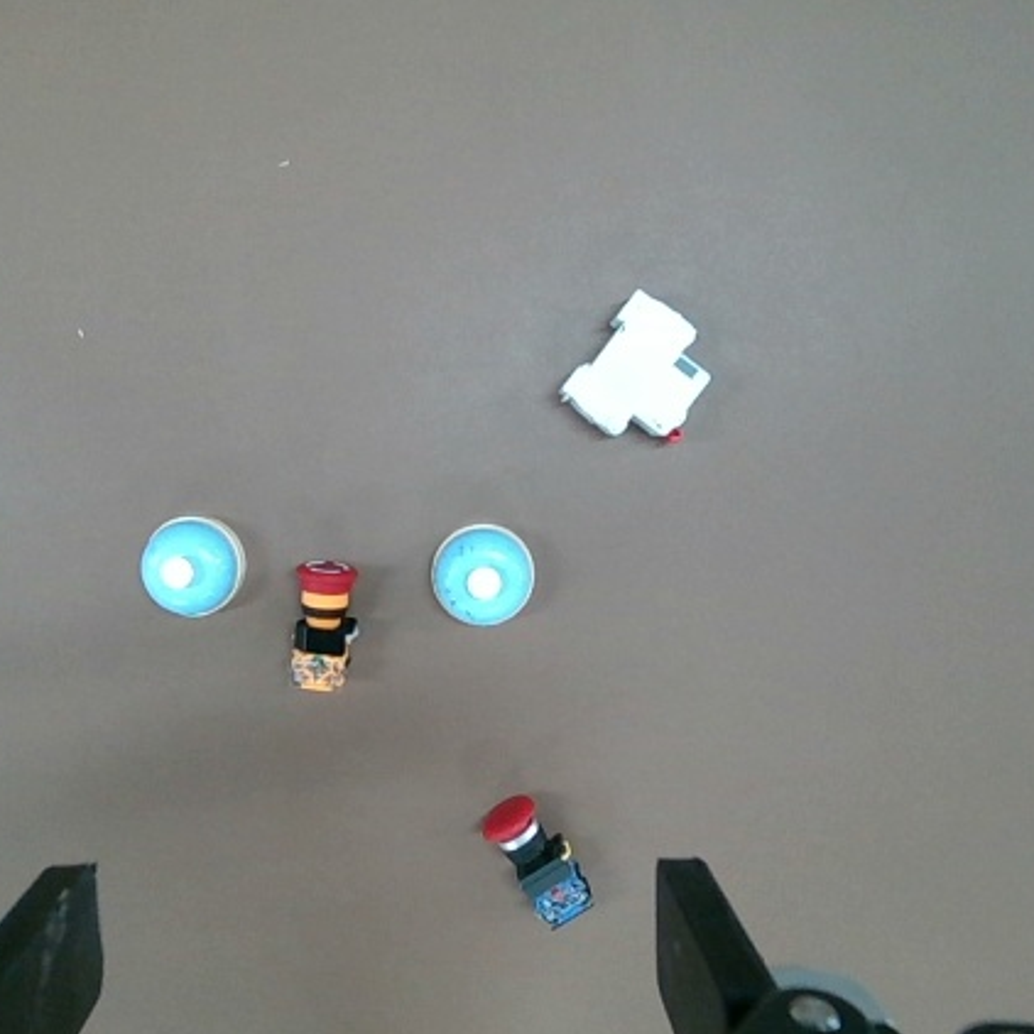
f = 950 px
1. To check whether a tray fits between them, you run a ruler from the small red-capped button seen at (322, 618) toward the white blocky breaker. Which way in the picture does it point, left or right?
a) left b) right
b
2. If I put my fingers on the left side of the small red-capped button seen at (322, 618), from the camera's view, are they between the small red-capped button seen at (322, 618) and the white blocky breaker?
a) yes b) no
b
3. With y measured upward from the image's bottom edge, which of the white blocky breaker or the small red-capped button seen at (322, 618) comes first when sorting by y ascending?
a) the white blocky breaker b) the small red-capped button
b
4. If the photo is cropped starting at the lower edge, would the small red-capped button seen at (322, 618) be removed before the white blocky breaker?
a) yes b) no
a
